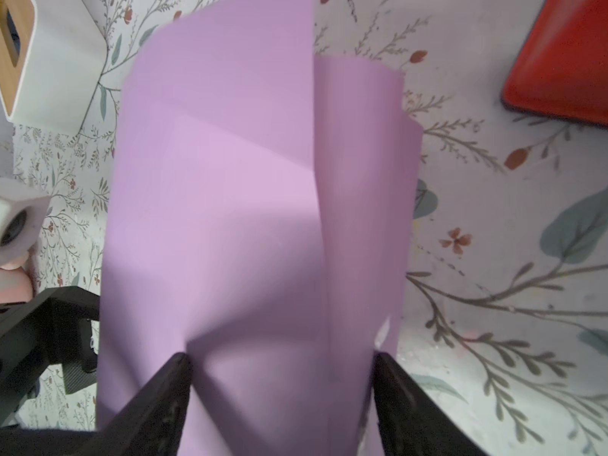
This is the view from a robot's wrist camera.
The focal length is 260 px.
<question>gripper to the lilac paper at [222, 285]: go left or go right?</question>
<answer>Confirmed: left.</answer>
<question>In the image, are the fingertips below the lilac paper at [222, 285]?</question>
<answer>Yes.</answer>
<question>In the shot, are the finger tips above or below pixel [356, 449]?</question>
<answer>In the shot, the finger tips are above pixel [356, 449].</answer>
